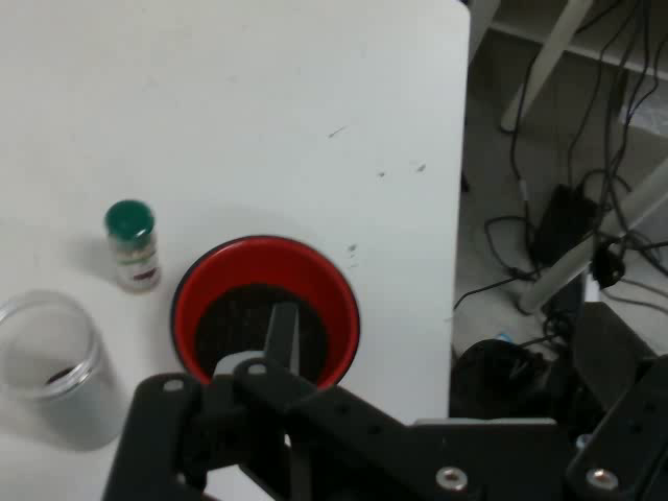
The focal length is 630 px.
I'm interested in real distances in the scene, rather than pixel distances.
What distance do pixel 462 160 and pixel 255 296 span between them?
0.993 m

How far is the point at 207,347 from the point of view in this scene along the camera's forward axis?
0.518 metres

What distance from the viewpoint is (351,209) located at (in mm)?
648

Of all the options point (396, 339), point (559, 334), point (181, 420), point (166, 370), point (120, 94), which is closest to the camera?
point (181, 420)

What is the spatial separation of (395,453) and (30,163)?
60.0 cm

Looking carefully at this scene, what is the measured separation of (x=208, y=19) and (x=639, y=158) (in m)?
1.104

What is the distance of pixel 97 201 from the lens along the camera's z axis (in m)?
0.603

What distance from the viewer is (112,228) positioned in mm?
480

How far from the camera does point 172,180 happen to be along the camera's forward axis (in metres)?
0.627

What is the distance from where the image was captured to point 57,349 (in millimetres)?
379

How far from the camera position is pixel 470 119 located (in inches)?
59.30

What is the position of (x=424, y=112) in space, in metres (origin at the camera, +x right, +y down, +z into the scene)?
(0.102, -0.158, 0.724)

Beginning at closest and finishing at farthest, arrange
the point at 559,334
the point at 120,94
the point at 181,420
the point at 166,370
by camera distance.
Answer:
the point at 181,420 < the point at 166,370 < the point at 120,94 < the point at 559,334

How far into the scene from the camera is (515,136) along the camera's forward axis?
1439mm

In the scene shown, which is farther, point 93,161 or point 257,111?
point 257,111

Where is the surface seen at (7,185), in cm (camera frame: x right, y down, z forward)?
(-30.5, -6.0, 59.5)

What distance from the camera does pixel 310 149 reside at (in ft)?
2.208

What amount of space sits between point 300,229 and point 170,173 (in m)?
0.140

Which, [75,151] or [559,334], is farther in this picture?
[559,334]

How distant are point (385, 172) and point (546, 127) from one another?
3.084ft

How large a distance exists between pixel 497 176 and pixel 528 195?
0.081 metres

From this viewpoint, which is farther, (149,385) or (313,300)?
(313,300)

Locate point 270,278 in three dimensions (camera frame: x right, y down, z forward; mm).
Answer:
(-58, 26, 572)
